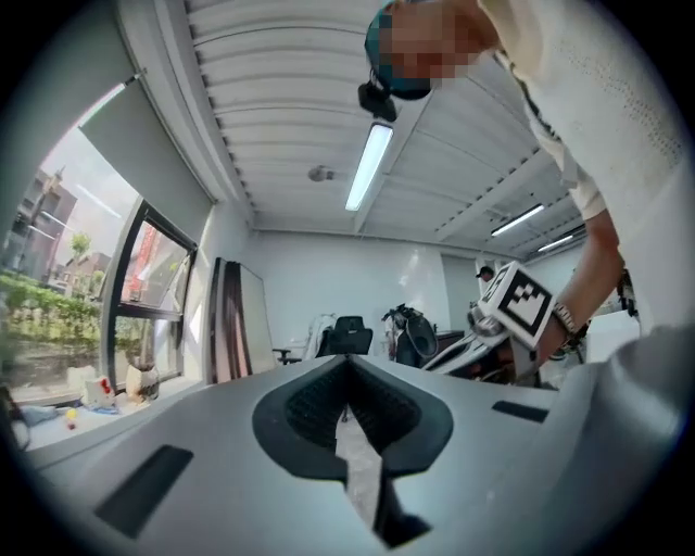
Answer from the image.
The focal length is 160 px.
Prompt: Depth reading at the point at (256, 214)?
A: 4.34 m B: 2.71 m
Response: B

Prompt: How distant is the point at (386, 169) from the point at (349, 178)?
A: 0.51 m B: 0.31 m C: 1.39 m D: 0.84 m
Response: A

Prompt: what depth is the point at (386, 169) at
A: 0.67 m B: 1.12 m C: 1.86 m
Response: C

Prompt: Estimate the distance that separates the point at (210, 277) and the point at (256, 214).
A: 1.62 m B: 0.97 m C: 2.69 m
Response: A

